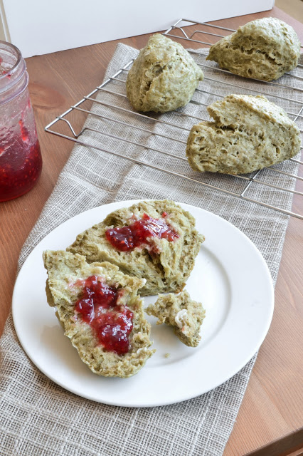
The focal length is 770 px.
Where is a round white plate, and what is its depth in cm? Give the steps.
Pixel: (185, 367)
Opposite edges: (19, 337), (273, 303)
Size in pixels = √((273 - 19)² + (337 - 303)²) = 256 px
Real size ≈ 19.8 cm
Distance = focal length · real size / size in pixels = 770 · 19.8 / 256 = 59.6 cm
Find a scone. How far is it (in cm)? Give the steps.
Pixel: (145, 244)
Opposite edges: (77, 236), (198, 251)
Size in pixels = √((198 - 77)² + (251 - 236)²) = 122 px
Real size ≈ 9.9 cm
Distance = focal length · real size / size in pixels = 770 · 9.9 / 122 = 62.5 cm
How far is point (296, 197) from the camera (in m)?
0.75
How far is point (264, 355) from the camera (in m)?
0.60
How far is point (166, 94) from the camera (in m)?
0.81
